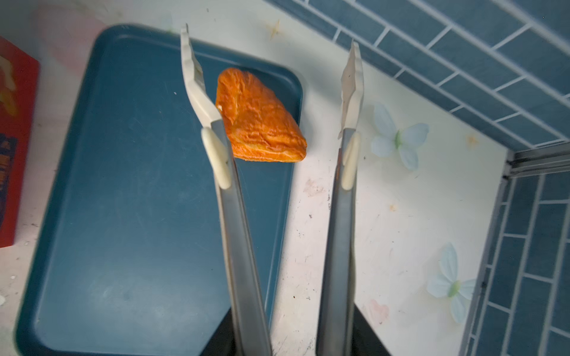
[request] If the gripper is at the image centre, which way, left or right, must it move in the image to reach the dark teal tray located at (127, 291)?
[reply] left
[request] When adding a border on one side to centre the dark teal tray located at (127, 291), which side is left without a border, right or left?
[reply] right
